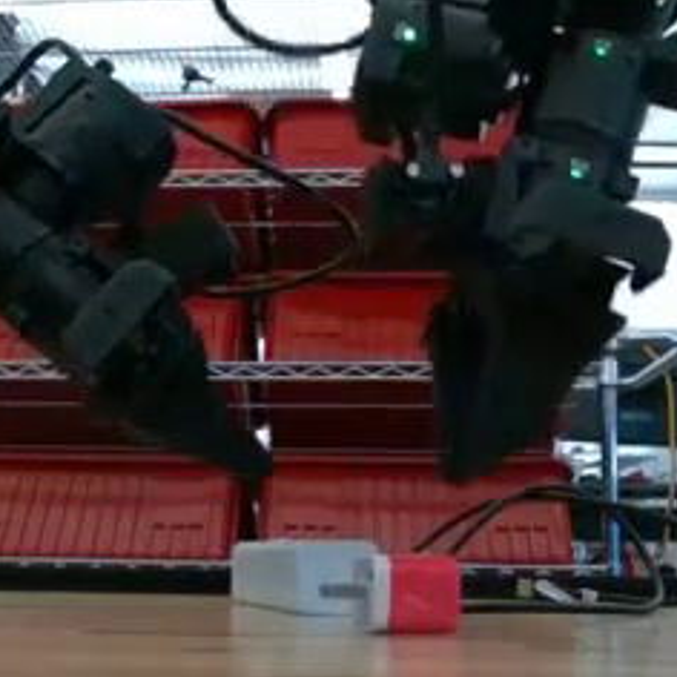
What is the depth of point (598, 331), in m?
0.367
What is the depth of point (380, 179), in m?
0.390
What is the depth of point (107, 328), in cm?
38.2
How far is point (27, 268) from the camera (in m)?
0.450
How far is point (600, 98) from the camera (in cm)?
40.5
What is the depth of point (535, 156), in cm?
40.5
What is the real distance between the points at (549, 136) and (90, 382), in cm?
22.3
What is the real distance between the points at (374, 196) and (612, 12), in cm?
14.9
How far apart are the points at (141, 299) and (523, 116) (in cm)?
19.0
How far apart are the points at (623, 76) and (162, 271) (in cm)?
21.9
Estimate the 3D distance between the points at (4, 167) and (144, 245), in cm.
8.7
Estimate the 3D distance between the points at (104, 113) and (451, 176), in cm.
18.8
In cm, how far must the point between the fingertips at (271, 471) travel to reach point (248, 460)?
1.5
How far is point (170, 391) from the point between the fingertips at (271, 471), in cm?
6.4
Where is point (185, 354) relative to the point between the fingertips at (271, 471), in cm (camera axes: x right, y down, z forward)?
-4.0, -5.5, -3.2
